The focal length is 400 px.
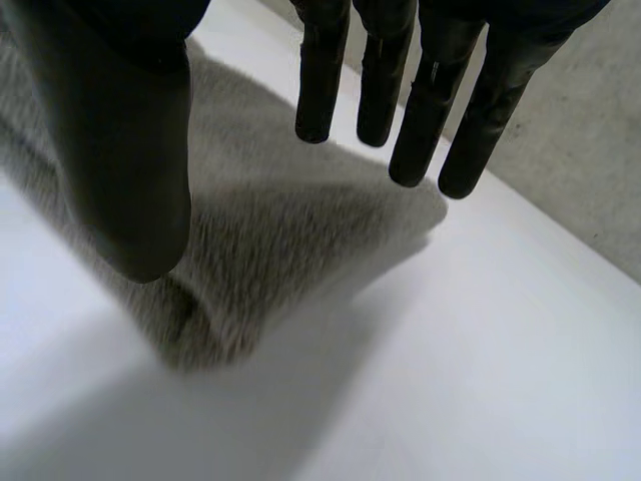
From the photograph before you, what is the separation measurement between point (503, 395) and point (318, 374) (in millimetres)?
144

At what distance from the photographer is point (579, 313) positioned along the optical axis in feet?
1.320

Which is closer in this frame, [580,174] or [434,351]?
[434,351]

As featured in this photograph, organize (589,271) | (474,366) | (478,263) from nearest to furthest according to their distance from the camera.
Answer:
(474,366), (478,263), (589,271)

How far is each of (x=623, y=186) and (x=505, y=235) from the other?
0.749 ft

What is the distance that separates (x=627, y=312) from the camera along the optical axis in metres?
0.457

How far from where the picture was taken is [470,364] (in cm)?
28.8

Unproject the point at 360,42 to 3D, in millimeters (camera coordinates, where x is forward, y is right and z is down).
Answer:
(685, 75, -339)

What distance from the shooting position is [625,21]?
0.490 metres

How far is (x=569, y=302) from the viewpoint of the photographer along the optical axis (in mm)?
409

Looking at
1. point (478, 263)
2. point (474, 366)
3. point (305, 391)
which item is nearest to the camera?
point (305, 391)

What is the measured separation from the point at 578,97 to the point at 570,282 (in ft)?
0.882

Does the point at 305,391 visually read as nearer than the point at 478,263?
Yes

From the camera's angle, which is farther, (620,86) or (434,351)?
(620,86)

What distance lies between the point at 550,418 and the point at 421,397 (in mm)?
112

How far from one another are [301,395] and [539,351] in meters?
0.225

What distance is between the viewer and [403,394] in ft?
0.814

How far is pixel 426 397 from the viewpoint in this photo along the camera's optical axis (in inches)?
9.98

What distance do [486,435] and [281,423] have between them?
13.9 cm

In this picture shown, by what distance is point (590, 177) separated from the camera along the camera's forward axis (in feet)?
1.812

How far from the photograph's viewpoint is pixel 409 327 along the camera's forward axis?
28.7 cm

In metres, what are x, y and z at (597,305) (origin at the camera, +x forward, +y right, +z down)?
(0.434, 0.311, 0.075)

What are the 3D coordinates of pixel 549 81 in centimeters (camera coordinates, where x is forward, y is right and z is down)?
(55.0, 32.7, -21.9)
